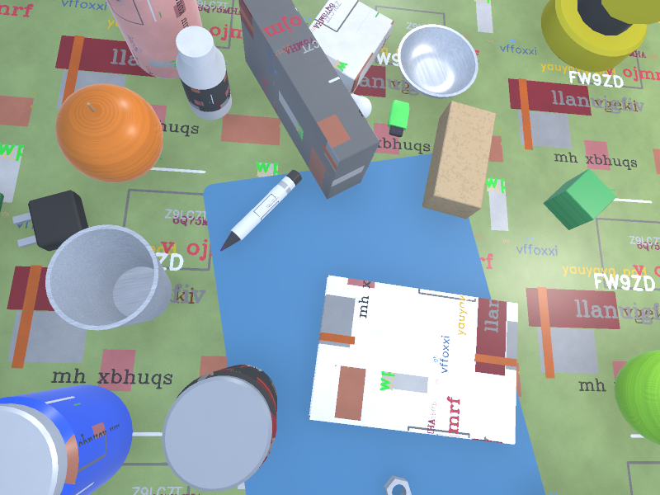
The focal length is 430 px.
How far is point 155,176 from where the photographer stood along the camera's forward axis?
0.41 metres

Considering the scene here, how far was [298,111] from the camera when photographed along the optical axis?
376 millimetres

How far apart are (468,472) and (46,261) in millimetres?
420

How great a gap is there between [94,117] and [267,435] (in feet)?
0.91

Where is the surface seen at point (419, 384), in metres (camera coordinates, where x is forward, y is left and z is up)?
(0.385, -0.080, -0.122)

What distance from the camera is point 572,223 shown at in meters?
0.44

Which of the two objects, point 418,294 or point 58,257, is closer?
point 58,257

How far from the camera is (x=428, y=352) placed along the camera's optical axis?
1.287ft

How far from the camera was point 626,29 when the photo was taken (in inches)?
18.73

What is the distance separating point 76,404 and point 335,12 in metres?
0.42

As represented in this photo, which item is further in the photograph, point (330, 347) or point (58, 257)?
point (330, 347)

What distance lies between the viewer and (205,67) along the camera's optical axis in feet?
1.21

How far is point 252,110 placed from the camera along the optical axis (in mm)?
443

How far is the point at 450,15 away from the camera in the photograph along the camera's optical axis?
50.1 centimetres

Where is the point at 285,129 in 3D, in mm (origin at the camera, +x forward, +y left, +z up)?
(443, 45, 120)

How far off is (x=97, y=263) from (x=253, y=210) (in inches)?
5.39

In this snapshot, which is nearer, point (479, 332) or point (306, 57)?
point (306, 57)
